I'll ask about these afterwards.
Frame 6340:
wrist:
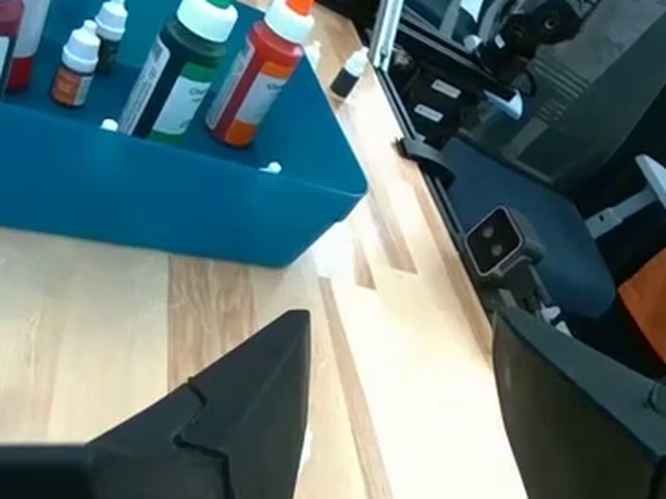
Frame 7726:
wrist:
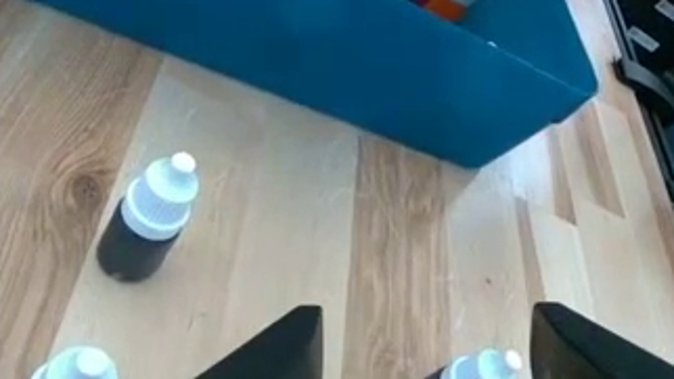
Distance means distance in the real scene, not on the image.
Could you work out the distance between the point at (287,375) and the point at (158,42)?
Roughly 208 mm.
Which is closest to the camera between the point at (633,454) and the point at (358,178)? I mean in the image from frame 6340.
The point at (633,454) is nearer.
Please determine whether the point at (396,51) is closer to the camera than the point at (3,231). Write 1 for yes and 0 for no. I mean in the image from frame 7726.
0
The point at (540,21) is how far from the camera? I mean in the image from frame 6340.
838 mm, roughly.
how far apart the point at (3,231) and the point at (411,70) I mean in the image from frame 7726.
Just about 157 mm.
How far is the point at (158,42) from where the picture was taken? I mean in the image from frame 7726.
It's about 262 mm away.
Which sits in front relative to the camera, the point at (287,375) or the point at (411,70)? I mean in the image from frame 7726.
the point at (287,375)
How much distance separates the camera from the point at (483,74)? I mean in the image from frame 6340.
909 mm.
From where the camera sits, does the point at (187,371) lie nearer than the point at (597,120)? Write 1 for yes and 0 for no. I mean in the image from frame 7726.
1
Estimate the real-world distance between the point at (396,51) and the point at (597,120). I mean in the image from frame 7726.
About 251 mm.
